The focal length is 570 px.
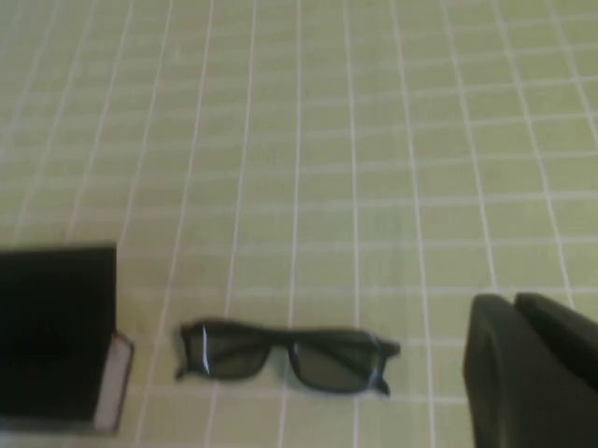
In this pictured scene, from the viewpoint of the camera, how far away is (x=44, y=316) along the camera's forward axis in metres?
0.393

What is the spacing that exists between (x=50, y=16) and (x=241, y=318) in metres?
0.467

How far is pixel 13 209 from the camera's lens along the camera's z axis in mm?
515

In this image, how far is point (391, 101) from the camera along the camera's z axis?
510 millimetres

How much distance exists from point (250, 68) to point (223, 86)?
33 mm

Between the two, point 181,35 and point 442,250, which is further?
point 181,35

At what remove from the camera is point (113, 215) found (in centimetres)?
49.3

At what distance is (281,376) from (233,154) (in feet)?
0.690

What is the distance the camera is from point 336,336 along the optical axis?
0.391 metres

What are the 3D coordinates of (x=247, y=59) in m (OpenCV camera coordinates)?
(-0.050, -0.178, 0.571)

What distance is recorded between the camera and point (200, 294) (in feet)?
1.436

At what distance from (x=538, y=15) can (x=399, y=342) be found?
0.350 meters

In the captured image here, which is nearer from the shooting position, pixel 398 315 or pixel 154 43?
pixel 398 315

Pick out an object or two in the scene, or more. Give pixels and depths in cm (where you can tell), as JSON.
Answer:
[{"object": "case", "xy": [57, 331], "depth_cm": 38.7}, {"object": "glasses", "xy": [329, 365]}]

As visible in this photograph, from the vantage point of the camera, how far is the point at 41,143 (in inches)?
21.86

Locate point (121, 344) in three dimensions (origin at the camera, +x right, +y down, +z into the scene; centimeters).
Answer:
(-13.1, 8.1, 42.3)

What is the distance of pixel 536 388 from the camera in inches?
3.31

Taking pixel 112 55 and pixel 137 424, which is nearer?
pixel 137 424
